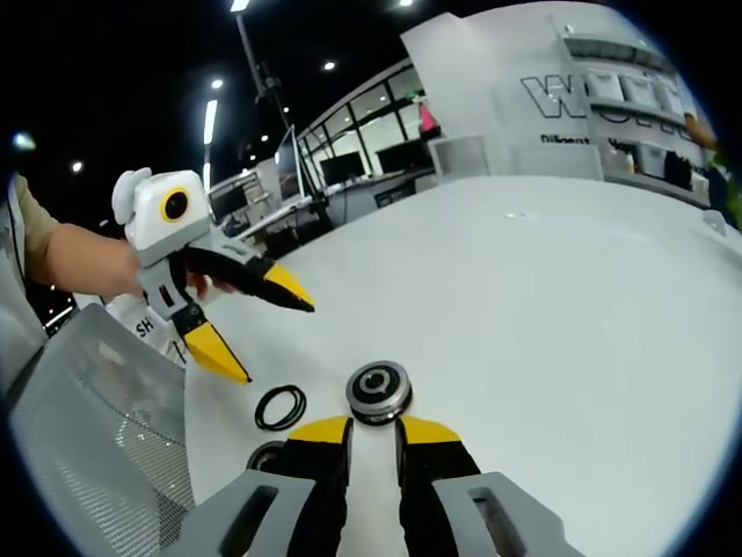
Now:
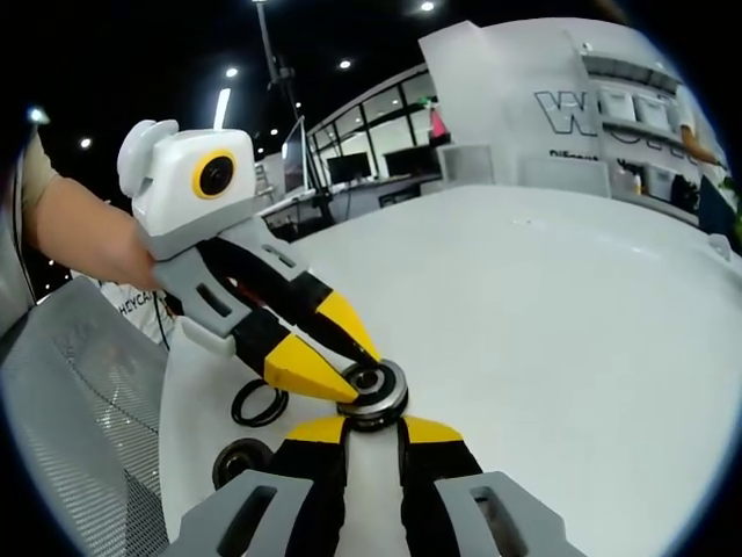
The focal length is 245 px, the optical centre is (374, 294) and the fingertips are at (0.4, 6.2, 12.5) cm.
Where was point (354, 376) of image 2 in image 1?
[363, 377]
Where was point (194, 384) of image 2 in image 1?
[214, 396]
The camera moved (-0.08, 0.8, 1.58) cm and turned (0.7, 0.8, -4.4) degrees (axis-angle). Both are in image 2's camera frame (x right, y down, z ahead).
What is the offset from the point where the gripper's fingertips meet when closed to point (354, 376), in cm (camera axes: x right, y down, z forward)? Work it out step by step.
In image 1: (363, 377)
Lens distortion: small
Without the rotation = (363, 377) rotated by (-0.7, -0.8, 4.4) degrees = (353, 379)
Disparity in y = 379 - 376 = 3 px, too small to triangulate
Depth ≈ 13.3 cm
Right of the camera = (x - centre x) · depth / focal length = (354 - 374) · 13.3 / 245 = -1.1 cm
Down from the camera = (y - centre y) · depth / focal length = (376 - 294) · 13.3 / 245 = 4.5 cm
Offset = (right, down, depth) - fingertips = (-1.1, 4.5, 13.3) - (0.4, 6.2, 12.5) = (-1.5, -1.7, 0.8) cm
Between the fingers? maybe
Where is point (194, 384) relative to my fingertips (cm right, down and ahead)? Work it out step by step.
In image 1: (214, 396)
Lens distortion: too large to triangulate
Depth ≈ 17.7 cm
Right of the camera ≈ -17.3 cm
Down from the camera ≈ 8.7 cm
Offset = (right, down, depth) - fingertips = (-17.3, 8.7, 17.7) - (0.4, 6.2, 12.5) = (-17.7, 2.5, 5.2) cm
Between the fingers? no
